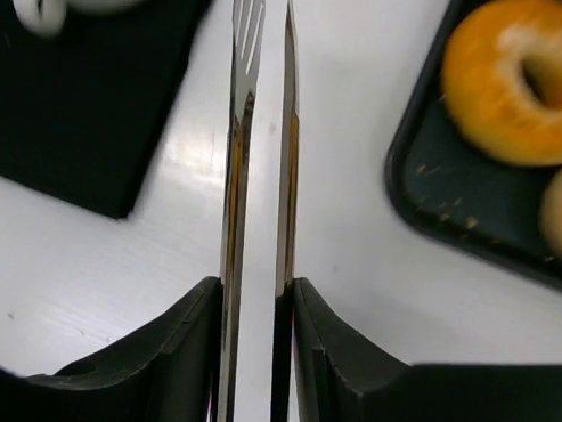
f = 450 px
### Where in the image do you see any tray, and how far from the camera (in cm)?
(433, 193), 27.8 centimeters

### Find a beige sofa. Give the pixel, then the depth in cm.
There isn't a beige sofa in this view.

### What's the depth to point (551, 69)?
24.9 centimeters

